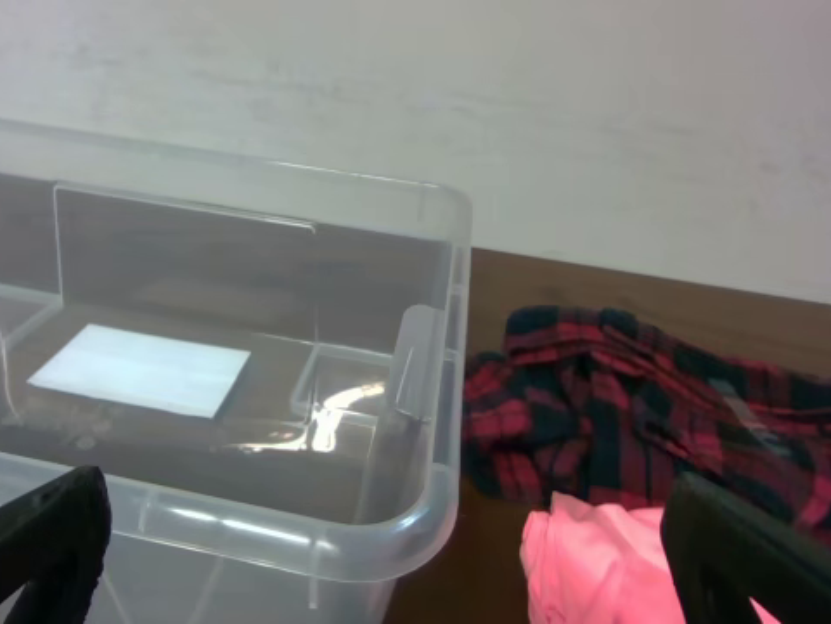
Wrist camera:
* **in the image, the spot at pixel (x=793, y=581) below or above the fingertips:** Below
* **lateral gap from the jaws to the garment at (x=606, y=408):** 126 millimetres to the right
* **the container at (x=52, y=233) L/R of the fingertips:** Left
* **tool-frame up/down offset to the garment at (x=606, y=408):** 114 millimetres down
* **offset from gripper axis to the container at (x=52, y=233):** 237 millimetres to the left / 44 millimetres down
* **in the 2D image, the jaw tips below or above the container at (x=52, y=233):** Below
